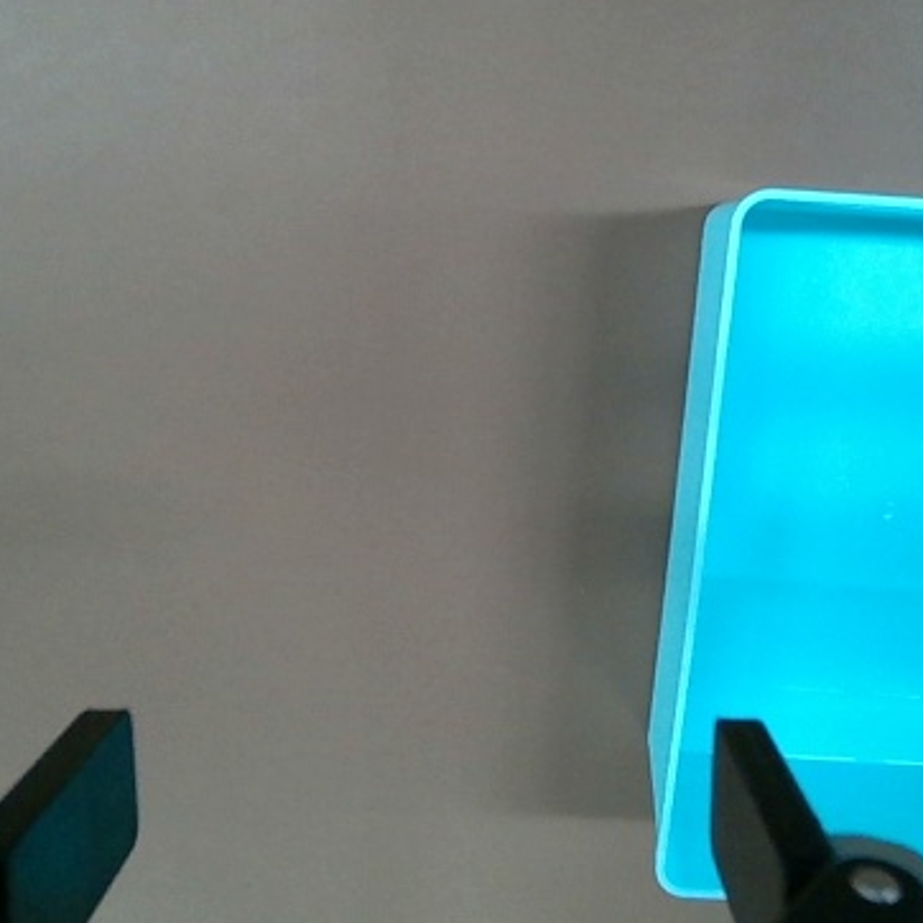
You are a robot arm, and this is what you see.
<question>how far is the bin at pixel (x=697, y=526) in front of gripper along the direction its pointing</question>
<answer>25.1 cm</answer>
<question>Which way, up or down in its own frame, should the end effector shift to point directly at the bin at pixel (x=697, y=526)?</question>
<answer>down</answer>
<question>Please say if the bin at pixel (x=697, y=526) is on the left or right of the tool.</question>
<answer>right</answer>
